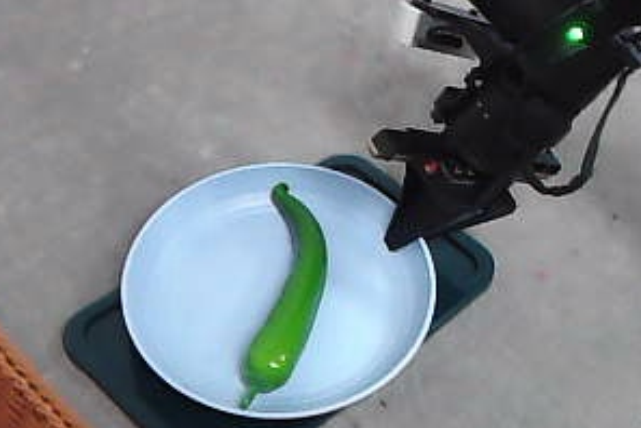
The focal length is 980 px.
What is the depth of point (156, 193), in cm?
71.8
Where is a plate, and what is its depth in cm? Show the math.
Position in the image: (206, 264)
Endpoints: (121, 290), (434, 290)
Span in pixels = 434 - 121 = 313 px
Real span: about 20.6 cm
Depth = focal length * real span / span in pixels = 980 * 20.6 / 313 = 64.5 cm
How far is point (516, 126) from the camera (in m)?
0.539
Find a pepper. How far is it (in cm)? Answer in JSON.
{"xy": [279, 344], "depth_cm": 61.1}
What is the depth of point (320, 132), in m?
0.775
